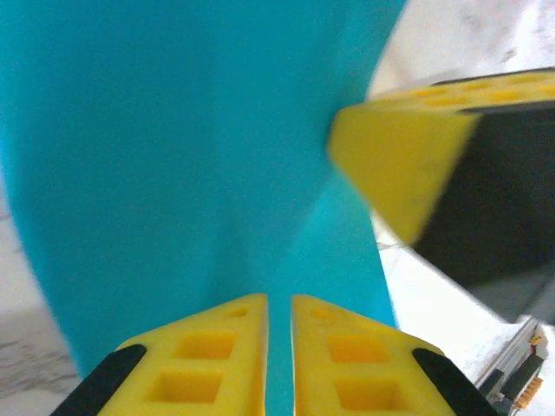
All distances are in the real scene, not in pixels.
- the spot at pixel (405, 86) distance from the spot at pixel (262, 151): 66 mm
- the spot at pixel (514, 332) distance from the spot at pixel (496, 48): 447 mm
- the spot at pixel (299, 364) distance from the spot at pixel (22, 268): 53 mm
- closest to lens, the spot at pixel (405, 86) or the spot at pixel (167, 78): the spot at pixel (167, 78)
- deeper object, the spot at pixel (299, 364) vs the spot at pixel (496, 48): the spot at pixel (496, 48)
- range to the spot at pixel (262, 151): 91 mm
